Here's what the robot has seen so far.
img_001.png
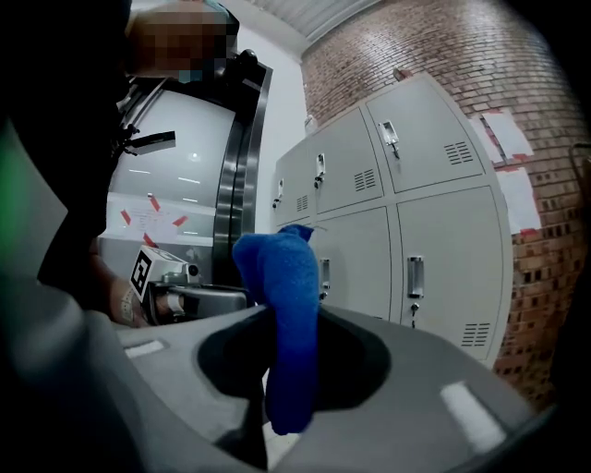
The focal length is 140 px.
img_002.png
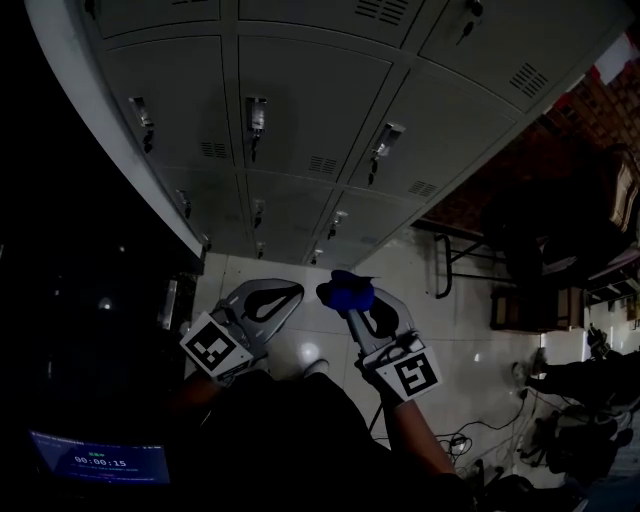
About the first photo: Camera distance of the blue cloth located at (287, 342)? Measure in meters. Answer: Looks like 0.078 m.
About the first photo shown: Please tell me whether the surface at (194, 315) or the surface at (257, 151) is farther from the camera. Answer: That's the surface at (257, 151).
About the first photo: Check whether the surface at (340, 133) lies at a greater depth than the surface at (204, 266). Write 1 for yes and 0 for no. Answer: 0
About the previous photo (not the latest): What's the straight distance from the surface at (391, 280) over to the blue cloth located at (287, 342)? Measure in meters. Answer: Just about 0.366 m.
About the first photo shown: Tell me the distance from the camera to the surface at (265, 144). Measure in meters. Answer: Roughly 0.849 m from the viewpoint.
